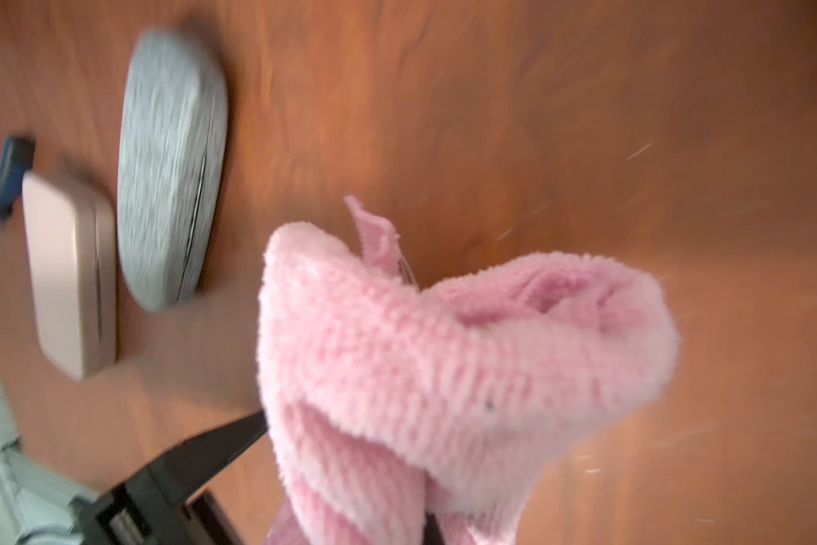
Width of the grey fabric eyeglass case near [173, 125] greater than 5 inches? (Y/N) N.
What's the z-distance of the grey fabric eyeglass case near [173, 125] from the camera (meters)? The depth is 0.17 meters.
